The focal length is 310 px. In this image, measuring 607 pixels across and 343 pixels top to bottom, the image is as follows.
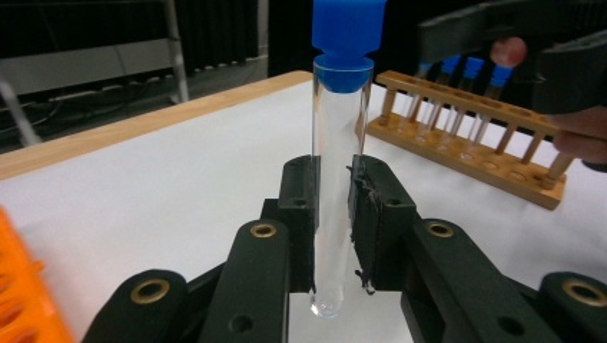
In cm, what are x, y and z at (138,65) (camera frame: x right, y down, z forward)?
(-86.9, -56.4, 162.2)

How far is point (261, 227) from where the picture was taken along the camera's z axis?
72 millimetres

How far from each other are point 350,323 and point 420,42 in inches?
7.58

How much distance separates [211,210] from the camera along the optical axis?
0.978 ft

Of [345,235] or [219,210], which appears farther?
[219,210]

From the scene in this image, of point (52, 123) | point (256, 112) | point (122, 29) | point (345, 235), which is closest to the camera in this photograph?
point (345, 235)

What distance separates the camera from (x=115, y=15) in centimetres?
166.1

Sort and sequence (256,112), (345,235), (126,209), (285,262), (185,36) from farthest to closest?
1. (185,36)
2. (256,112)
3. (126,209)
4. (345,235)
5. (285,262)

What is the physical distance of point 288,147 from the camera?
15.83 inches

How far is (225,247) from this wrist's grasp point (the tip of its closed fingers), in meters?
0.177

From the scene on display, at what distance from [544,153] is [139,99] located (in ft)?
6.720

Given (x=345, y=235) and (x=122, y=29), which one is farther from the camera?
(x=122, y=29)

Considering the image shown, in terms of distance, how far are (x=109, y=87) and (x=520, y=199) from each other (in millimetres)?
2237

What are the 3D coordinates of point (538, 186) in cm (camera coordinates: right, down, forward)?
(26.6, 1.6, 34.8)

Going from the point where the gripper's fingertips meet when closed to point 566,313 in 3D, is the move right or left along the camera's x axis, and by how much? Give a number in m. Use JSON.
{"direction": "right", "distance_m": 0.034}

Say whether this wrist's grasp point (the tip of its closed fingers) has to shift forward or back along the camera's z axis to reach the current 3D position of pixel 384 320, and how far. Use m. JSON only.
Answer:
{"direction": "forward", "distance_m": 0.107}

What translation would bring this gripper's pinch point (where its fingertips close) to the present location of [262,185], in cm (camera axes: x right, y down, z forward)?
(-5.4, 0.6, 22.3)

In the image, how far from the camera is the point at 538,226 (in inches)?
12.43

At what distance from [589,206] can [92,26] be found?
2050 millimetres

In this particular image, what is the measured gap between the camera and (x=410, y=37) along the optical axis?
1.039 metres

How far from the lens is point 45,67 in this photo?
1.335m

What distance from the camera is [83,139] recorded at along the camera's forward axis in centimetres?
41.6

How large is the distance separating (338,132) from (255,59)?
285.2 centimetres

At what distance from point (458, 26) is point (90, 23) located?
1964 mm

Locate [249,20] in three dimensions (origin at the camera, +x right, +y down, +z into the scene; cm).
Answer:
(-43.0, -121.2, 247.2)

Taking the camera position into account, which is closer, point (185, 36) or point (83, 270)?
point (83, 270)

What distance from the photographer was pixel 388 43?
1.104 metres
